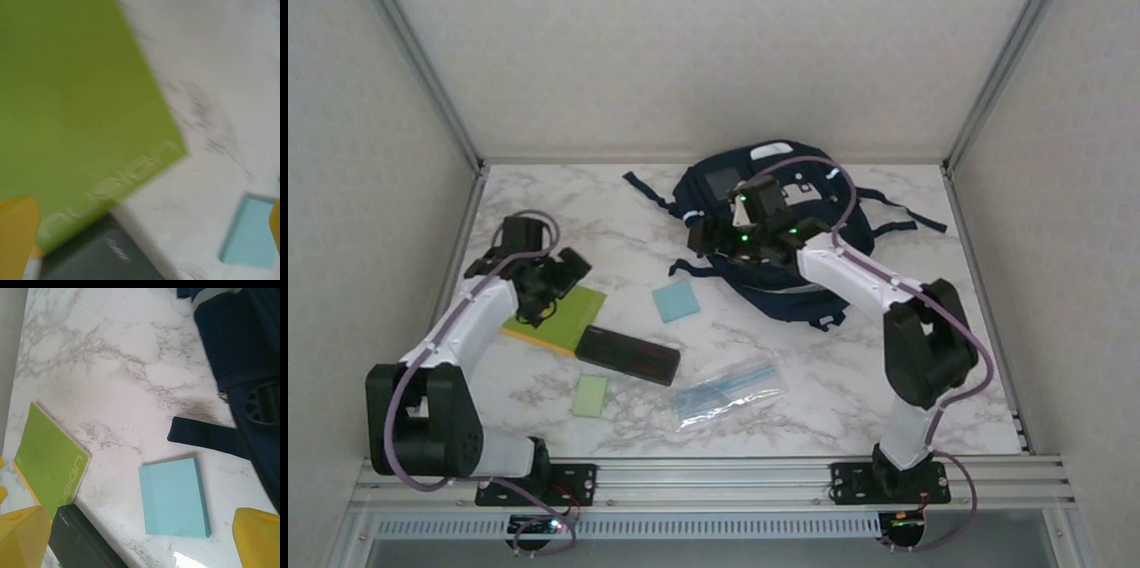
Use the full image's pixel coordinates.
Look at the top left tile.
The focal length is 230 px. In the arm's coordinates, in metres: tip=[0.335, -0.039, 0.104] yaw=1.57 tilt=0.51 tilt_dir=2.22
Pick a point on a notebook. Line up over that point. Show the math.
Notebook: at (54, 104)
Spot straight below the gripper: (109, 156)
Offset right in the picture ≈ -0.036 m
Offset up in the picture ≈ 0.040 m
Picture right, in the arm's axes = (cos(yaw), sin(yaw)) = (cos(1.57), sin(1.57)) = (0.001, 1.000)
Picture up, in the arm's axes = (-sin(yaw), cos(yaw)) = (-1.000, 0.001)
Move = offset right · picture right + offset up · picture up = -0.036 · (0.001, 1.000) + 0.040 · (-1.000, 0.001) = (-0.040, -0.036) m
New position = tip + move = (0.335, -0.039) + (-0.040, -0.036) = (0.295, -0.075) m
Distance to move = √((-0.040)² + (-0.036)²) = 0.054 m
Lined up to begin with (within 0.02 m)? 0.054 ≥ 0.02, so no
